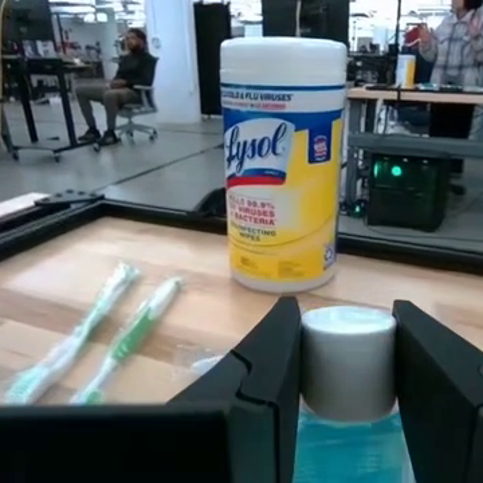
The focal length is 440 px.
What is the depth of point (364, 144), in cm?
306.1
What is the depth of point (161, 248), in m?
0.486
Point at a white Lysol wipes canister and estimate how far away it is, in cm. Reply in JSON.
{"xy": [282, 71], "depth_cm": 32.4}
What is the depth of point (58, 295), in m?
0.390
